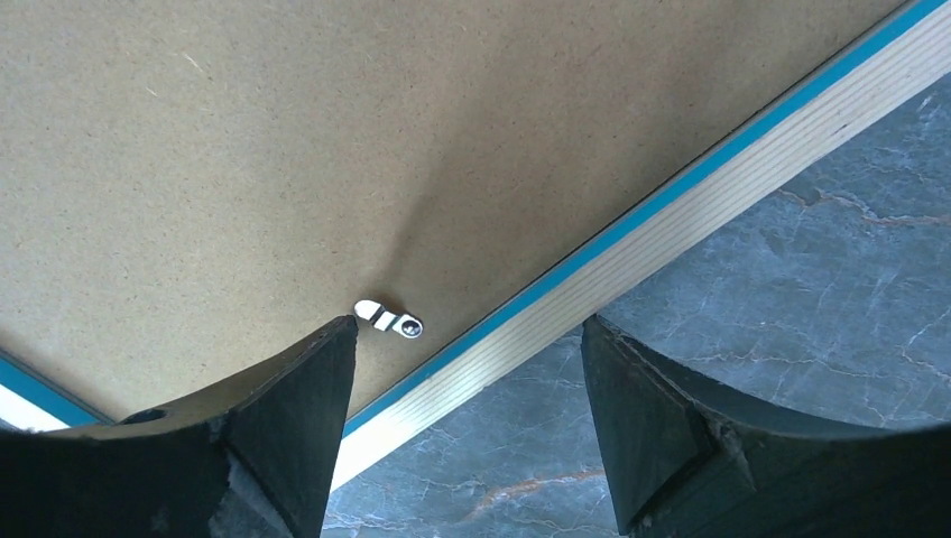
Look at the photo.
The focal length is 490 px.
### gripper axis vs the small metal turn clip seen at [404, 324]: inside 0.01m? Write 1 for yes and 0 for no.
0

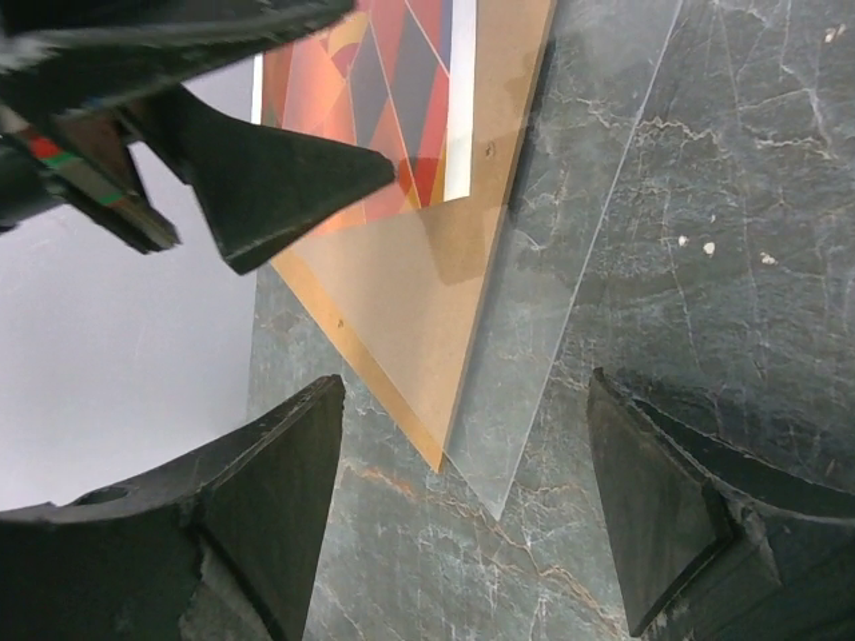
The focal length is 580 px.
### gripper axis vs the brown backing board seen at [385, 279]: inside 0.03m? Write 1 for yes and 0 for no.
0

